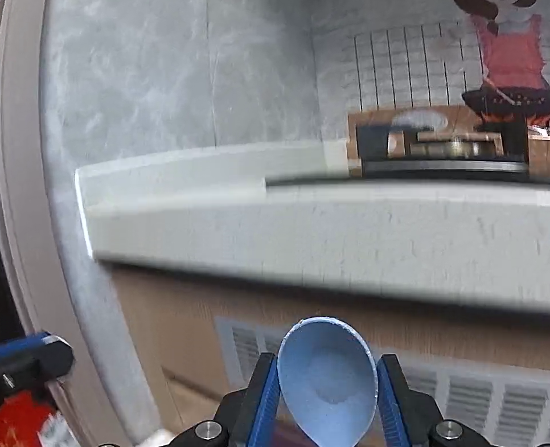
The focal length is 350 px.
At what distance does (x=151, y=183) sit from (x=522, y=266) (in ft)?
1.469

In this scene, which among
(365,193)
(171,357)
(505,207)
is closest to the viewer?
(505,207)

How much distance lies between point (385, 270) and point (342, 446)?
0.096m

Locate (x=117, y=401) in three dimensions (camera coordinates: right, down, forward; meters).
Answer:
(-0.230, 0.235, 0.408)

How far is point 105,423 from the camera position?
380 millimetres

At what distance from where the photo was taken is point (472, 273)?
5.73 inches

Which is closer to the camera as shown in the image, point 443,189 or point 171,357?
point 443,189

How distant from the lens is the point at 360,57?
0.735 meters

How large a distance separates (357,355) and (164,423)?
0.487 m

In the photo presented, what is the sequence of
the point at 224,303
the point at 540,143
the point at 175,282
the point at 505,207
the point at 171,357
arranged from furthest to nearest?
1. the point at 540,143
2. the point at 171,357
3. the point at 175,282
4. the point at 224,303
5. the point at 505,207

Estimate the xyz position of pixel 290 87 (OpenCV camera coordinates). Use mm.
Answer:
(25, -301, 735)

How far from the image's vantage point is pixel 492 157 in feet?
1.103

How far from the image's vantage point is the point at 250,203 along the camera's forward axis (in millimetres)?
220

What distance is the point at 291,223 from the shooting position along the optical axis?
0.671 ft

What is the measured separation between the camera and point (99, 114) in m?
0.408

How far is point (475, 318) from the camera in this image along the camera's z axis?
0.171 metres

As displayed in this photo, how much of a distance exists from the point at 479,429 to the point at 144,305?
0.367 meters

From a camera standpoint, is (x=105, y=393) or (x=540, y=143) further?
(x=540, y=143)

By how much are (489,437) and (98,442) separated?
465 millimetres

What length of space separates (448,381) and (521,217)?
0.390 ft

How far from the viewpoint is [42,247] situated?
0.340 metres

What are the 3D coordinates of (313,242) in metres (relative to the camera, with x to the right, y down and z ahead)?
(0.022, 0.011, 0.198)

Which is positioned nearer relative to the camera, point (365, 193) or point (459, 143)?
point (365, 193)
